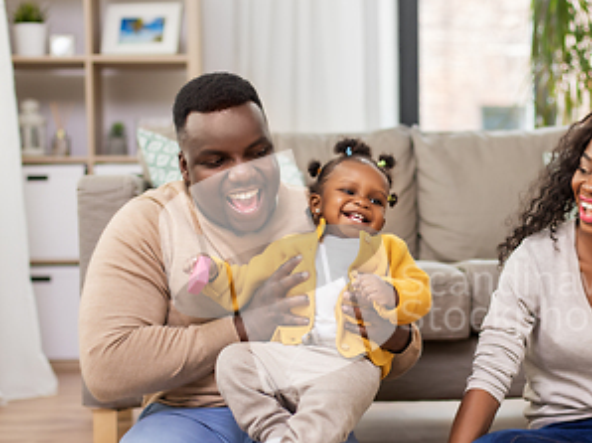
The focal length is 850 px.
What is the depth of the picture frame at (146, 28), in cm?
321.3
